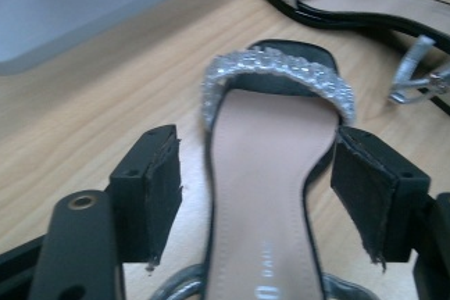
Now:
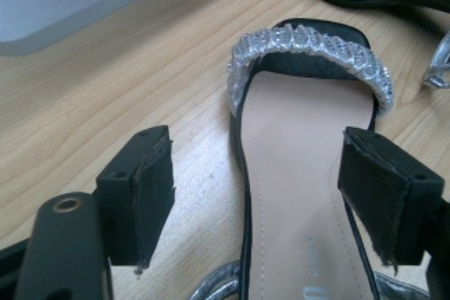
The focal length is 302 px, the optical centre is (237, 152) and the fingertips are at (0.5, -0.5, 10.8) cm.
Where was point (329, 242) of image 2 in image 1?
[286, 246]
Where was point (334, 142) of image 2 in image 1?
[300, 154]
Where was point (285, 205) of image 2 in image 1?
[247, 213]
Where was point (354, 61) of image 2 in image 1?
[316, 81]
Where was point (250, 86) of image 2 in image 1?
[223, 103]
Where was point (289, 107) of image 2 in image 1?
[259, 123]
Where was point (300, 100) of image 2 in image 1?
[270, 116]
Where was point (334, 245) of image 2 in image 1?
[289, 249]
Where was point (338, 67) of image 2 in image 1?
[302, 86]
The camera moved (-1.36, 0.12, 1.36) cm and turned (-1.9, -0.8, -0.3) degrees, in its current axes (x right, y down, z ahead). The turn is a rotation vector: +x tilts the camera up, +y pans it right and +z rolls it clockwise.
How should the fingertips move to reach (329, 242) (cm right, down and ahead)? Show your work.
Same point in image 1: (286, 246)
Lens distortion: small
Without the rotation = (286, 246) rotated by (1.9, 0.8, 0.3) degrees = (289, 236)
Shift in x = 289 - 329 = -40 px
Pixels from centre = 289 - 237 = 52 px
Depth = (focal length · move right - pixels from centre · move ahead) / shift = (302 · (-1.36) - 52 · 1.36) / (-40) = (-410.72 - 70.72) / (-40) = -481.44 / (-40) = 12.0 cm
Right of the camera = (x - centre x) · depth / focal length = (329 - 237) · 12.0 / 302 = 3.7 cm
Down from the camera = (y - centre y) · depth / focal length = (242 - 152) · 12.0 / 302 = 3.6 cm
Offset = (right, down, depth) - fingertips = (3.7, 3.6, 12.0) - (0.5, -0.5, 10.8) = (3.2, 4.1, 1.2) cm
If I closed now, would that point be between the fingertips? no
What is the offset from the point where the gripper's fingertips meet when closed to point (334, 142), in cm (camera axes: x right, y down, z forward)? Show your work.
Same point in image 1: (300, 154)
Lens distortion: small
Without the rotation = (300, 154) rotated by (1.9, 0.8, 0.3) degrees = (304, 144)
Shift in x = 304 - 334 = -30 px
Pixels from centre = 304 - 237 = 67 px
Depth = (focal length · move right - pixels from centre · move ahead) / shift = (302 · (-1.36) - 67 · 1.36) / (-30) = (-410.72 - 91.12) / (-30) = -501.84 / (-30) = 16.7 cm
Right of the camera = (x - centre x) · depth / focal length = (334 - 237) · 16.7 / 302 = 5.4 cm
Down from the camera = (y - centre y) · depth / focal length = (142 - 152) · 16.7 / 302 = -0.6 cm
Offset = (right, down, depth) - fingertips = (5.4, -0.6, 16.7) - (0.5, -0.5, 10.8) = (4.9, -0.1, 5.9) cm
If I closed now, would that point be between the fingertips? no
